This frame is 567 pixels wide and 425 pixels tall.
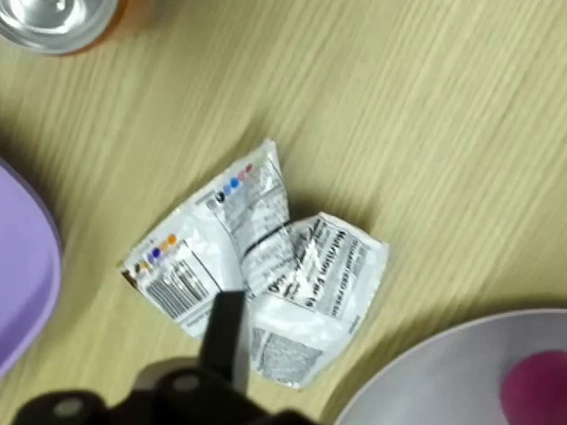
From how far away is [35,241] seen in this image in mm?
374

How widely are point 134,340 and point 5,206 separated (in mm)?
105

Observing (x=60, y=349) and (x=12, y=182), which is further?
(x=60, y=349)

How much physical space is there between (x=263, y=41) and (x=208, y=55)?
2.9 cm

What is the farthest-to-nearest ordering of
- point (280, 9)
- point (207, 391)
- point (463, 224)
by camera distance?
point (463, 224), point (280, 9), point (207, 391)

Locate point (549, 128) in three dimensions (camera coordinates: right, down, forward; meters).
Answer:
(0.139, -0.044, 0.350)

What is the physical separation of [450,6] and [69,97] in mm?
198

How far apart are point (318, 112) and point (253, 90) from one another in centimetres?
3.5

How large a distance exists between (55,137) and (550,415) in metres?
0.294

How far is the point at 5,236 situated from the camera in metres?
0.374

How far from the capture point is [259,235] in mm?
337

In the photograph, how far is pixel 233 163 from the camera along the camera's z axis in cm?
36.1

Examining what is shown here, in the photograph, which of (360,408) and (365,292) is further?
(360,408)

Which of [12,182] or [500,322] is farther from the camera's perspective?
[500,322]

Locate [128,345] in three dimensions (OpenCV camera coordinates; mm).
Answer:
(-92, 79, 398)

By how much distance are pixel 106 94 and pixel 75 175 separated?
0.048m

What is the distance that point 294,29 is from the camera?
338 millimetres

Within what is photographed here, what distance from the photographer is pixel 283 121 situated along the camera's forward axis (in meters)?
0.353

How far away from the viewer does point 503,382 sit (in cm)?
39.4

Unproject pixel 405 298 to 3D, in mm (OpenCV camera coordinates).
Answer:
(70, 50, 382)

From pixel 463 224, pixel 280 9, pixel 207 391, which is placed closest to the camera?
pixel 207 391

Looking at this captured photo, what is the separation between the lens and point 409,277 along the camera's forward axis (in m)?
0.378

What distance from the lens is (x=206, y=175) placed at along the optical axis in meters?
0.363
